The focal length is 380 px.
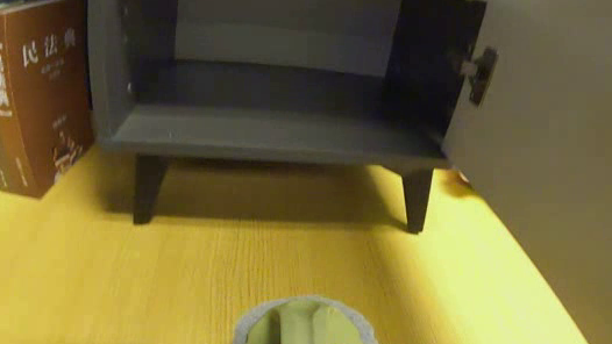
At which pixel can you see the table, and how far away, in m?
(28, 315), 0.249 m

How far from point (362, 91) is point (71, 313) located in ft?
1.517

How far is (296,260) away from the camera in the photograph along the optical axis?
1.223 ft

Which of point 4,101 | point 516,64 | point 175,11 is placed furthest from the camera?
point 175,11

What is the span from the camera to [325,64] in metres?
0.568

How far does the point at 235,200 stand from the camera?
446 mm

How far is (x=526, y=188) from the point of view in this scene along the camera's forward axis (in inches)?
9.65

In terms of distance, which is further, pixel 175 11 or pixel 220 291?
pixel 175 11

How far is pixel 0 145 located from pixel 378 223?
1.602 feet

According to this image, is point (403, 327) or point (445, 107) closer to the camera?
point (403, 327)

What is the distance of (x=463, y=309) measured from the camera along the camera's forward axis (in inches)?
13.16

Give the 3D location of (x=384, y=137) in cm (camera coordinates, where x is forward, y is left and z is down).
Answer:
(38.1, -8.2, -4.1)

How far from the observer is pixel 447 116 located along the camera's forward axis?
0.379 m

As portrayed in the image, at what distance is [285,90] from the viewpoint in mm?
465

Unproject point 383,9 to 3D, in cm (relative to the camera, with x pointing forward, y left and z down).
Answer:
(52.1, -12.0, -28.7)

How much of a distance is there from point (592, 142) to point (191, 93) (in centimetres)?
40.0

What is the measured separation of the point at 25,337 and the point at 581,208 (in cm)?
44.9

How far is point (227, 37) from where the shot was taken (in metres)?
0.531
